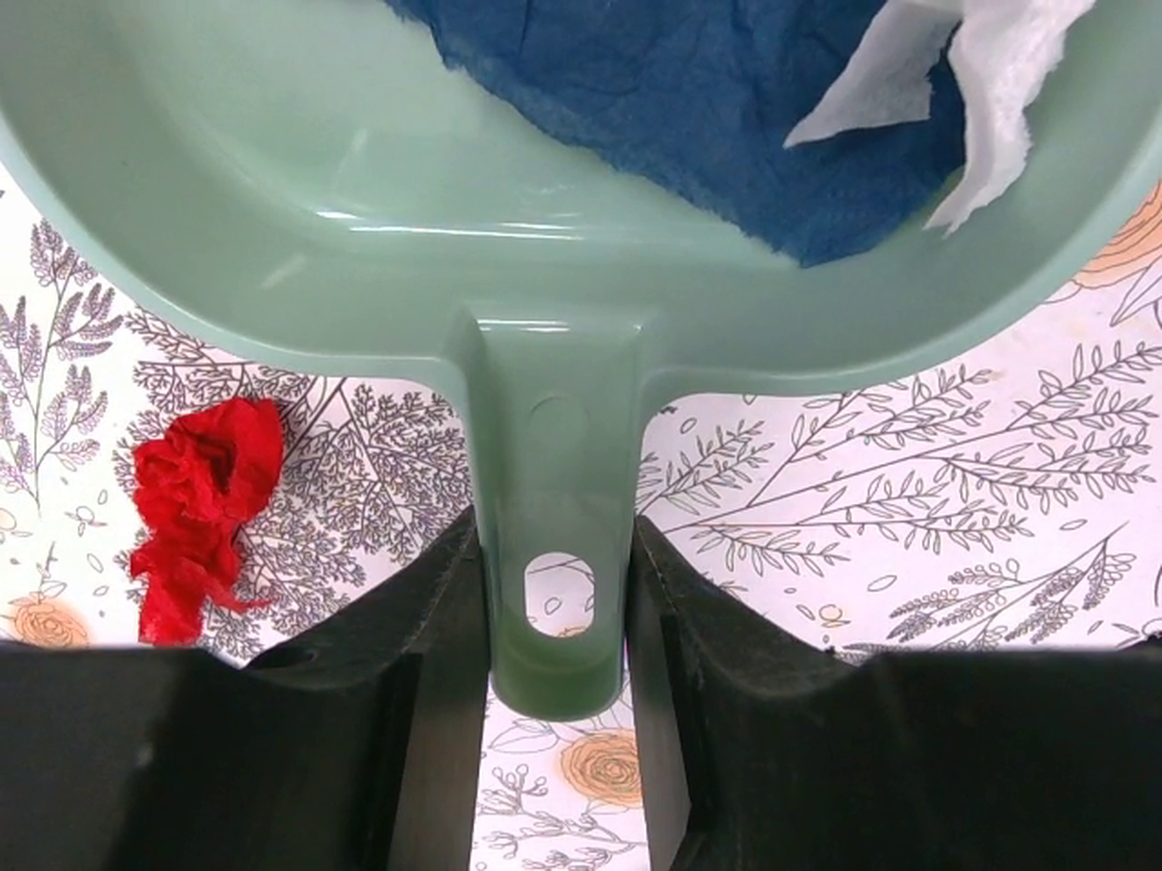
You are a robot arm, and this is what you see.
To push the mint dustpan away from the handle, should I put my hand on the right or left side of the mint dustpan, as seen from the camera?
Right.
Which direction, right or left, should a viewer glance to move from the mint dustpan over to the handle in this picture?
Right.
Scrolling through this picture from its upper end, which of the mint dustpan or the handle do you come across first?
The mint dustpan.
